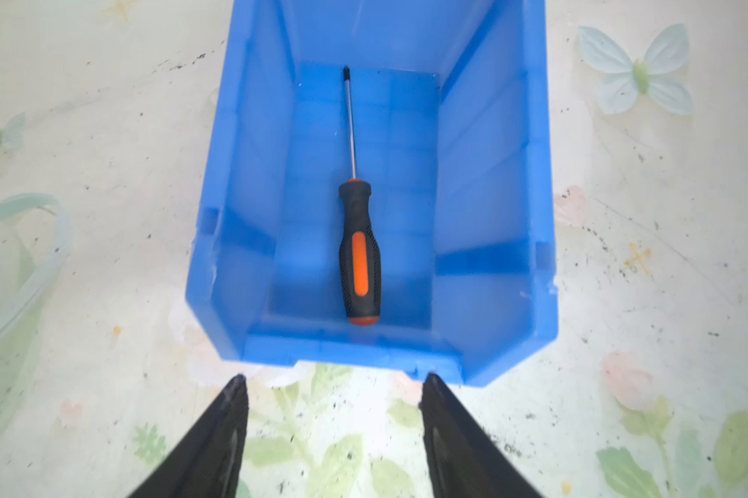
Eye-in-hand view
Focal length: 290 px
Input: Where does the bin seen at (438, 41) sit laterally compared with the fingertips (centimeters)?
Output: 8.1 cm to the right
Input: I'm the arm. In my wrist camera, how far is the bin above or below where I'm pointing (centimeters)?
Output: 10.7 cm up
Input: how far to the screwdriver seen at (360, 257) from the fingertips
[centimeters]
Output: 11.5 cm
